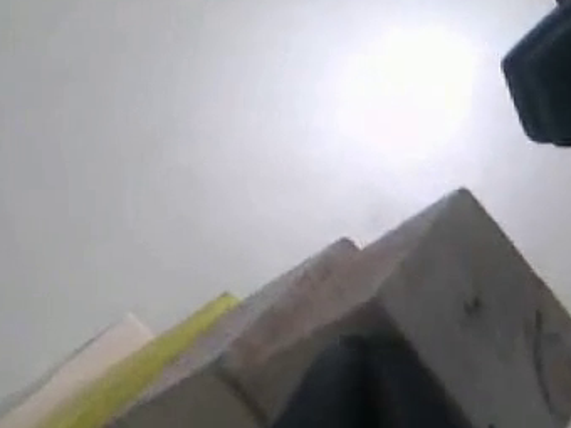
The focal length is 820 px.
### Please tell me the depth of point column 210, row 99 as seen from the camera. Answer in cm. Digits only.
45.9

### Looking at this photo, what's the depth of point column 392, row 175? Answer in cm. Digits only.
53.1

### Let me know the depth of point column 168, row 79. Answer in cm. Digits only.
44.7

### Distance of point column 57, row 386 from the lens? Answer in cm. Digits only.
25.5

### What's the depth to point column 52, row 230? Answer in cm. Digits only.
36.5

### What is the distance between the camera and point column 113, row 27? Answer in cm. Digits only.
43.9

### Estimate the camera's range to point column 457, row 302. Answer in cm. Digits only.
13.1

